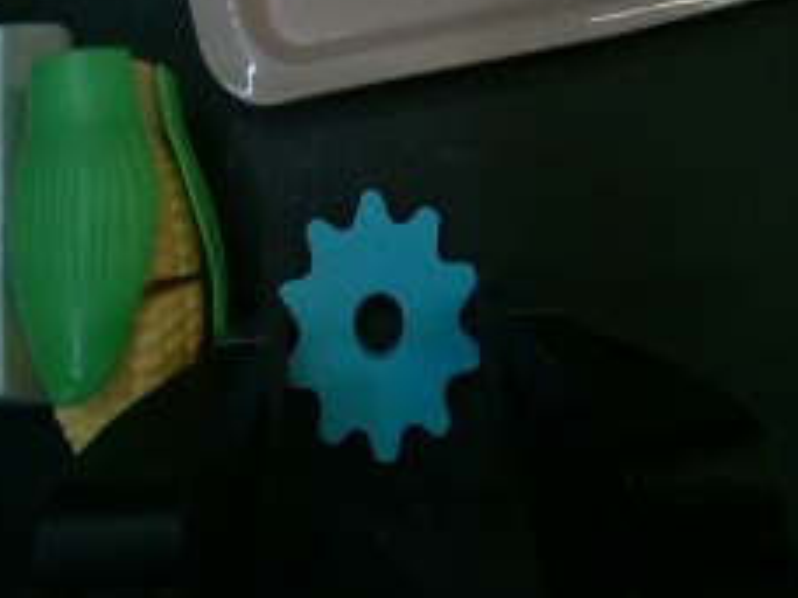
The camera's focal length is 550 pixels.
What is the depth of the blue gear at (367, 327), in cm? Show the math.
Physical size ≈ 3.9 cm
Edges: (304, 330), (458, 323)
Apparent size = √((458 − 304)² + (330 − 323)²) = 154 px
Distance = focal length × physical size ÷ apparent size = 550 × 3.9 ÷ 154 = 13.9 cm
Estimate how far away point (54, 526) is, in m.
0.069
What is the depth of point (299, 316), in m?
0.138
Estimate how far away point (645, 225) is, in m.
0.147
